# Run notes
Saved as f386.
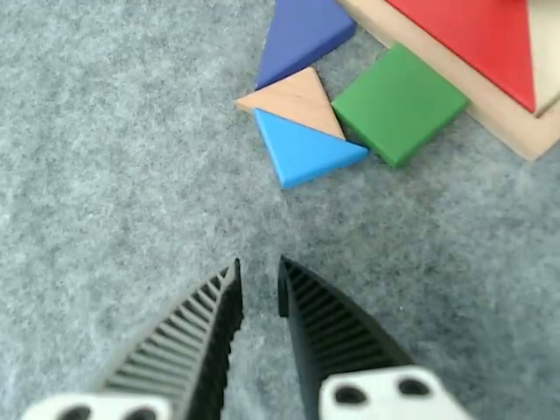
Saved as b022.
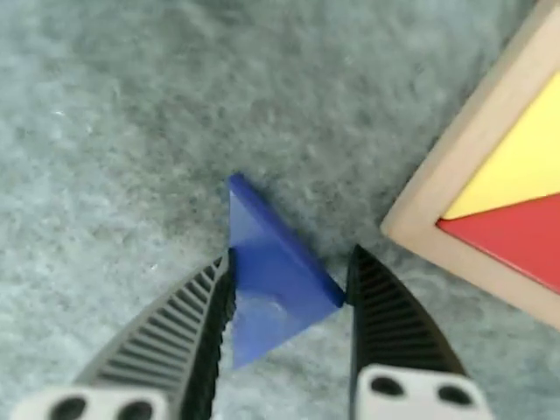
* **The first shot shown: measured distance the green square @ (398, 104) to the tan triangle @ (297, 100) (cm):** 4
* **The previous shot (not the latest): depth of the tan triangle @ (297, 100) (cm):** 16
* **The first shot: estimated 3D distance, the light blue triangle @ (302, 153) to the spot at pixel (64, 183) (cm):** 10
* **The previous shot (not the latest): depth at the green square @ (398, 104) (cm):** 14
